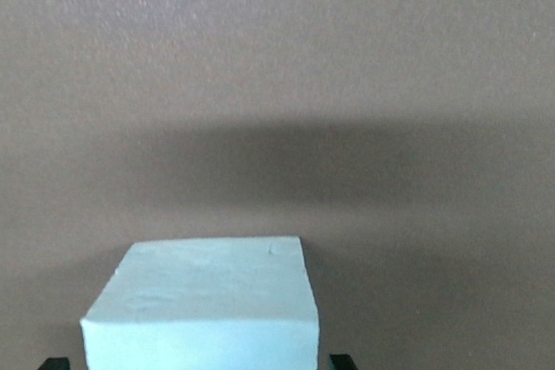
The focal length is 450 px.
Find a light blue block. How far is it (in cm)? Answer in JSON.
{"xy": [200, 327], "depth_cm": 10.7}
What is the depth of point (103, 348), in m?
0.11
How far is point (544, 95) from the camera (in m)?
0.14
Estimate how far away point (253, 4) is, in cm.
13.9
